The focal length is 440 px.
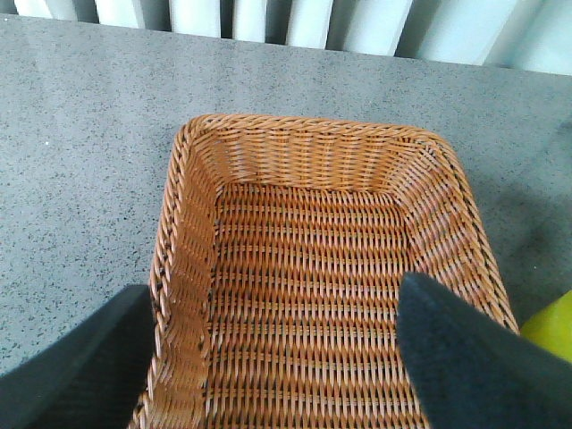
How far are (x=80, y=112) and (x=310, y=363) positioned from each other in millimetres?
338

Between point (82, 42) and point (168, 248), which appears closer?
point (168, 248)

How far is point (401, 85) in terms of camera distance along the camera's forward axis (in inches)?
21.84

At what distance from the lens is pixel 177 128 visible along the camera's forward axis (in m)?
0.460

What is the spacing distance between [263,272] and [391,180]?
0.506 feet

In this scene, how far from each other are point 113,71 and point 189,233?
0.886 ft

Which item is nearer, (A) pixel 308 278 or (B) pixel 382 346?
(B) pixel 382 346

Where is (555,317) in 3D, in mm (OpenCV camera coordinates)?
(198, 91, 325)

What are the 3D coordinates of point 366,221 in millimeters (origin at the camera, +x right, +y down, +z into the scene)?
(74, 24, 401)

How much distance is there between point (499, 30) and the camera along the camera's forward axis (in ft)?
1.817

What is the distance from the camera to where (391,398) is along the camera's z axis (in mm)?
313

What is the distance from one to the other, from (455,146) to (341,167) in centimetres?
16.6

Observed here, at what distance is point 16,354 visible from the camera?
1.012 feet

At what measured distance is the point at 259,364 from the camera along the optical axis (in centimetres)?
31.5

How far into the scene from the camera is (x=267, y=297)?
0.346m

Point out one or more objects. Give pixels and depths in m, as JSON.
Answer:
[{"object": "tape", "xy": [554, 326], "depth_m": 0.320}, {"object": "wicker basket", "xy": [304, 269], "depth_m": 0.365}]

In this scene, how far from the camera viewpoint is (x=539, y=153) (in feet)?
1.675
